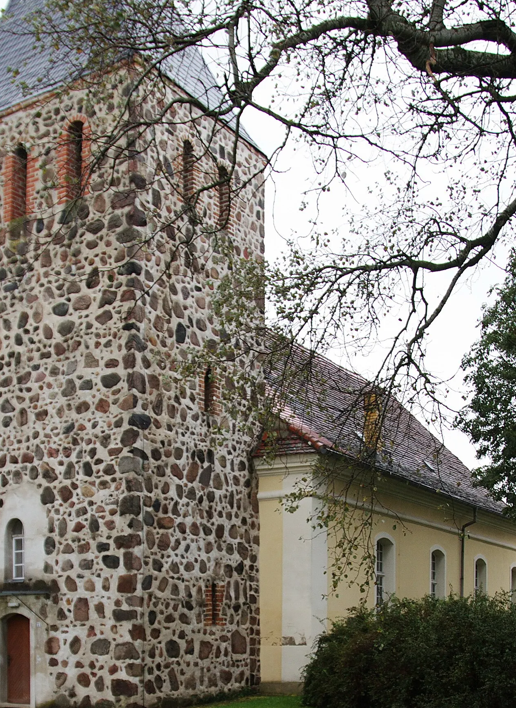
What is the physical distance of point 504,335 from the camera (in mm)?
20447

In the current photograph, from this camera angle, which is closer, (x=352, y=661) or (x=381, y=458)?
(x=352, y=661)

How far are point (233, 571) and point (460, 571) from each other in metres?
9.50

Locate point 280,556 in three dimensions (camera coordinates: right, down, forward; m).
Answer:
(0.40, 3.56, 18.00)

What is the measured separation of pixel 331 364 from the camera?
2399 centimetres

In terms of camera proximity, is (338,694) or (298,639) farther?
(298,639)

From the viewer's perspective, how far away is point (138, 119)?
14.7 m

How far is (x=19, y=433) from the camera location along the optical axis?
16175 millimetres

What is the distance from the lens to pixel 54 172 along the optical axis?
1629 cm

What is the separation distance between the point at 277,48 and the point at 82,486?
880 centimetres

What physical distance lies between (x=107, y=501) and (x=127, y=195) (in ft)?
15.3

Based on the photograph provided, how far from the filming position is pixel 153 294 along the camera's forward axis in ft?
51.7

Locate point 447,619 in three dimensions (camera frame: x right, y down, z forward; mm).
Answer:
(2666, 3729, 14459)

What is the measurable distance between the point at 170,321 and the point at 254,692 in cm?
664

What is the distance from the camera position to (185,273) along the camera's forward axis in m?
16.8

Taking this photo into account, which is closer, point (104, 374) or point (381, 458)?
point (104, 374)

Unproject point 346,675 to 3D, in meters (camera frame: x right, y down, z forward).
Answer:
(1.25, 4.55, 14.60)

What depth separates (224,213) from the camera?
16.8m

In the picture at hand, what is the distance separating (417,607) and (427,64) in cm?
937

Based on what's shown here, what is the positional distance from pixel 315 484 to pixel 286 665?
10.6 ft

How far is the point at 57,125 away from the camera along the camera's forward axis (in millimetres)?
16305
